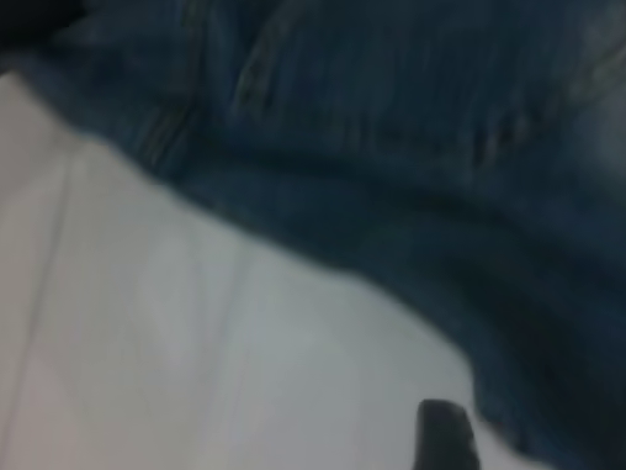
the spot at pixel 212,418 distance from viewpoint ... 33.8 centimetres
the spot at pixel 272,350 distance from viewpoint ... 32.5 centimetres
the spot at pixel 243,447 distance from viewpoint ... 32.6 centimetres
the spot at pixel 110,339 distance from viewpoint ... 38.5 centimetres
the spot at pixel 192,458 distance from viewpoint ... 34.2 centimetres
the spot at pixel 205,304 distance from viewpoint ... 35.0 centimetres
